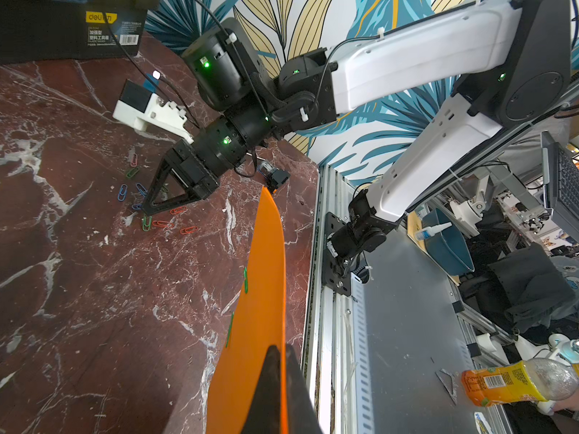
The spot at pixel (376, 335) sits deeper in the scene than the spot at pixel (173, 241), by 14.7cm.
The scene depth at the spot at pixel (459, 156) is 35.4cm.
The spot at pixel (469, 207) and the spot at pixel (282, 169) differ in depth, and the closer of them is the spot at pixel (282, 169).
